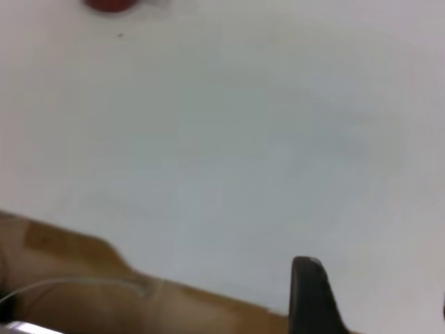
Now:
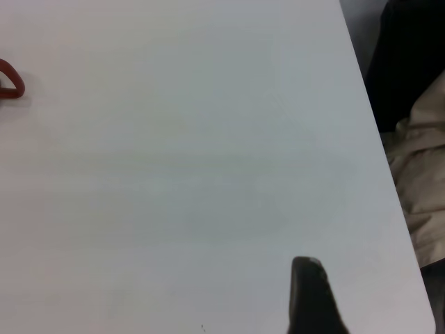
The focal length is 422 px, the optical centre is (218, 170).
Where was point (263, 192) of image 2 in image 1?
[376, 165]
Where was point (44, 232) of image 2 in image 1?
[156, 149]
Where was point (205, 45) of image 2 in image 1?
out of view
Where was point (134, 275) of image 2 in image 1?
[228, 213]
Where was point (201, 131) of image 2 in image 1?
[328, 81]
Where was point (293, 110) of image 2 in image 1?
[439, 79]
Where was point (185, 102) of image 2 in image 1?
[320, 42]
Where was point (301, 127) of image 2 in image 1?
[441, 102]
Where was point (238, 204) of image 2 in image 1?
[345, 171]
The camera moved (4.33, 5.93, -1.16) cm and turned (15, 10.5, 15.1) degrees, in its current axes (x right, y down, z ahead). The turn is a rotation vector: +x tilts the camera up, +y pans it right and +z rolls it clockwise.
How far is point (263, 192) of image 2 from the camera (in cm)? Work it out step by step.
Match in image 1: (376, 165)
Lens distortion: small
Without the rotation = (376, 165) rotated by (-15, -10.5, -15.1) degrees = (303, 244)
Disparity in y = 244 - 192 = 52 px
Pixels from centre = 244 - 170 = 74 px
Depth = (focal length * move down - pixels from centre * move ahead) / disparity = (422 * 5.93 - 74 * (-1.16)) / 52 = (2502.46 - (-85.84)) / 52 = 2588.3 / 52 = 49.8 cm
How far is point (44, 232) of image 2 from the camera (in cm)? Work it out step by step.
Match in image 1: (156, 149)
Lens distortion: small
Without the rotation = (156, 149) rotated by (-15, -10.5, -15.1) degrees = (83, 291)
Disparity in y = 291 - 232 = 59 px
Pixels from centre = 291 - 170 = 121 px
Depth = (focal length * move down - pixels from centre * move ahead) / disparity = (422 * 5.93 - 121 * (-1.16)) / 59 = (2502.46 - (-140.36)) / 59 = 2642.82 / 59 = 44.8 cm
